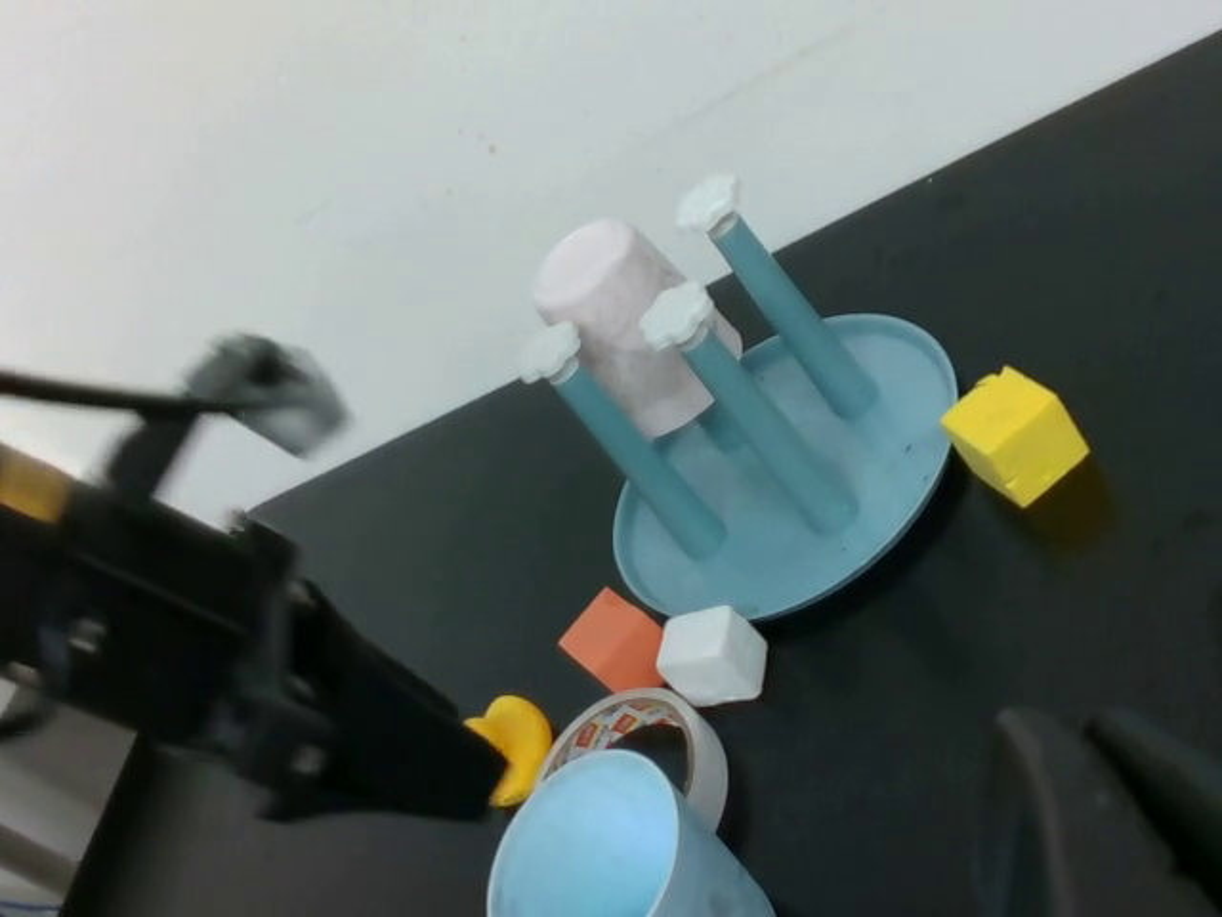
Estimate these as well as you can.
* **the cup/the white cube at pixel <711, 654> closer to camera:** cup
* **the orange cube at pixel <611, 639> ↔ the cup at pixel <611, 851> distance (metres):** 0.104
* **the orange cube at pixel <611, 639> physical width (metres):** 0.041
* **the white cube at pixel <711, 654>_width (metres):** 0.038
